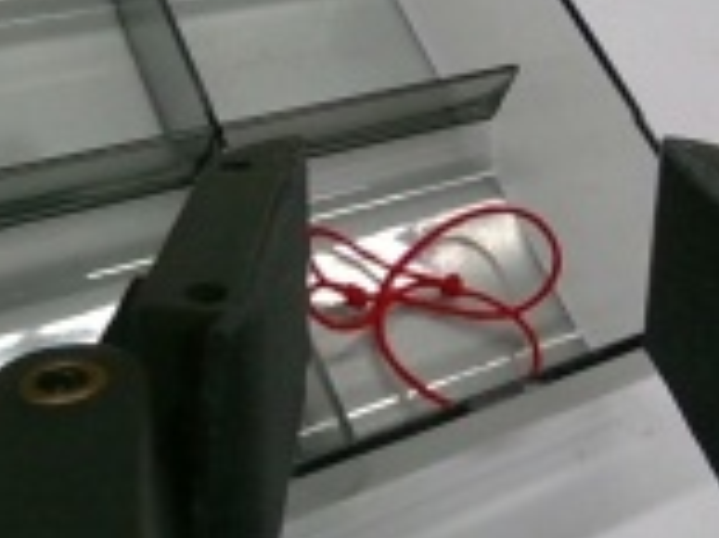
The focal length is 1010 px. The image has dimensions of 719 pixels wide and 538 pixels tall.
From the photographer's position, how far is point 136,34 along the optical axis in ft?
0.621

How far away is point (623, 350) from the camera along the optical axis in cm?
13.9

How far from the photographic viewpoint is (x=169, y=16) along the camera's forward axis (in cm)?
17.1

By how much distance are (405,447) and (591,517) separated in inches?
2.31

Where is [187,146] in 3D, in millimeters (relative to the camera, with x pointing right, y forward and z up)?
(-28, 165, 20)

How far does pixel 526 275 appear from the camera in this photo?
7.60 inches

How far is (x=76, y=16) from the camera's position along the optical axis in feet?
0.643

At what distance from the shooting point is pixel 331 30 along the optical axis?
21.1cm

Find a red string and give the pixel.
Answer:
(442,289)

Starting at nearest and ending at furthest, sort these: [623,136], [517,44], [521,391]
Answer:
[521,391] → [623,136] → [517,44]

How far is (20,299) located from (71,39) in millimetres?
55

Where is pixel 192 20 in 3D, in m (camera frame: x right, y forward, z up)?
(-0.033, 0.203, 0.050)

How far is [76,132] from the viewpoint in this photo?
0.184 metres

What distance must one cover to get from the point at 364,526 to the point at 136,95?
3.52 inches

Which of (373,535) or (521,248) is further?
(521,248)

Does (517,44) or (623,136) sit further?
(517,44)

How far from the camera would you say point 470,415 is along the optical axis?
130 millimetres
